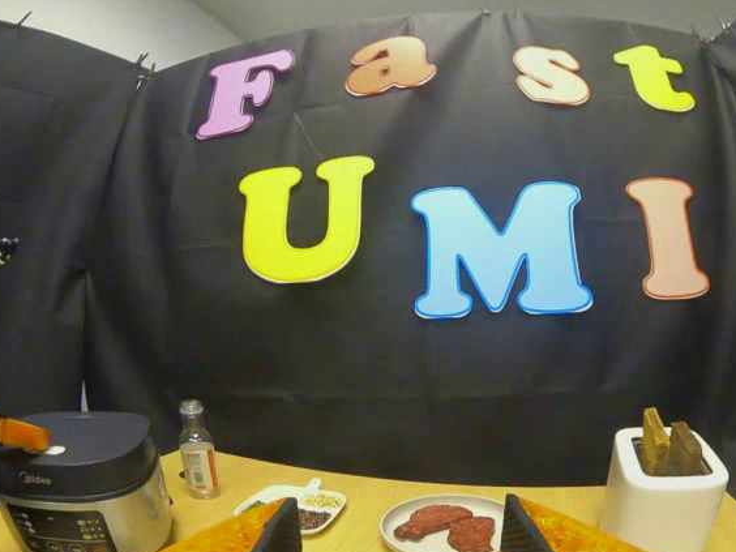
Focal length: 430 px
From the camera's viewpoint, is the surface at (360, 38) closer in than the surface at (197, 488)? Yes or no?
No
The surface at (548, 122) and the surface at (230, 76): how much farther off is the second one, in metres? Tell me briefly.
Roughly 0.214 meters farther from the camera.
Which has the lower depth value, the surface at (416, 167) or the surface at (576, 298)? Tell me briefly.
The surface at (576, 298) is closer.
